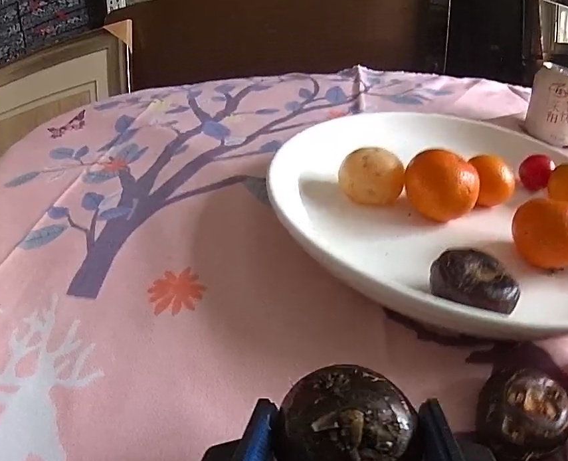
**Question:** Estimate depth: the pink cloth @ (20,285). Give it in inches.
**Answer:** From the lens, the pink cloth @ (20,285) is about 8.9 inches away.

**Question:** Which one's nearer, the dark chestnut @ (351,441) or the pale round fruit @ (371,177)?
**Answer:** Weighing the dark chestnut @ (351,441) against the pale round fruit @ (371,177) for camera distance, the nearer is the dark chestnut.

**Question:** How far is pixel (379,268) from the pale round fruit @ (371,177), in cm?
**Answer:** Pixel (379,268) and the pale round fruit @ (371,177) are 6.4 centimeters apart.

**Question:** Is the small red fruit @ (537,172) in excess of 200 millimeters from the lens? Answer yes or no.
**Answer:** yes

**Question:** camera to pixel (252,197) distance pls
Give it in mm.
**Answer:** The distance from the camera to pixel (252,197) is 283 millimeters.

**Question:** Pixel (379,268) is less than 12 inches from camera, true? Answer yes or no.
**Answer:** yes

